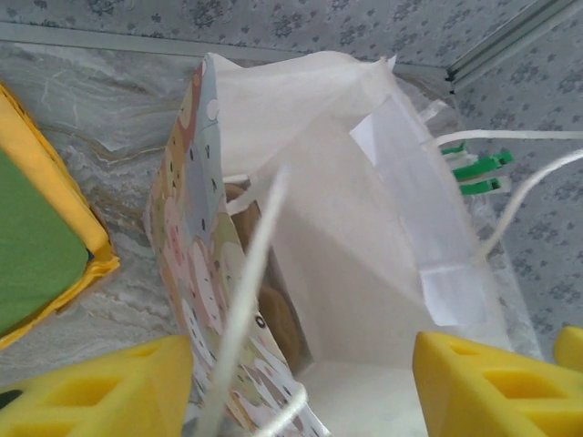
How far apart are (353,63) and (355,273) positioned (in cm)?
16.6

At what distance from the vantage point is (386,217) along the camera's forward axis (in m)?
0.259

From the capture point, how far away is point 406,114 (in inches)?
8.52

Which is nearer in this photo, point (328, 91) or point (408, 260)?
point (328, 91)

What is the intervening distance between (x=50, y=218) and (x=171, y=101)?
0.203 meters

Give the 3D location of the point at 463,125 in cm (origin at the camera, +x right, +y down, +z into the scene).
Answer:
(33.1, -18.6, 70.3)

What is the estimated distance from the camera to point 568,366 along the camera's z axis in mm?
142

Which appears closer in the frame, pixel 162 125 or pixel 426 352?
pixel 426 352

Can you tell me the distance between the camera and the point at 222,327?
179 millimetres

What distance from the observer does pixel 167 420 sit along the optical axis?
7.8cm

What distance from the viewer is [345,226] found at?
29.6cm

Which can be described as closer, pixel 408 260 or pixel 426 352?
pixel 426 352

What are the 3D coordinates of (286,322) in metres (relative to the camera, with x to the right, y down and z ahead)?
(-0.010, 0.109, 0.377)

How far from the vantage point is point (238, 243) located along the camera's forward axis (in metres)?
0.139

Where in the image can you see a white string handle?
[241, 300]

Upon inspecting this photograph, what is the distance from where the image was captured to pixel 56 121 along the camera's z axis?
365 mm

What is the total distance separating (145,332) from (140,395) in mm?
323

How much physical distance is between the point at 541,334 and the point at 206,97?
2.631ft
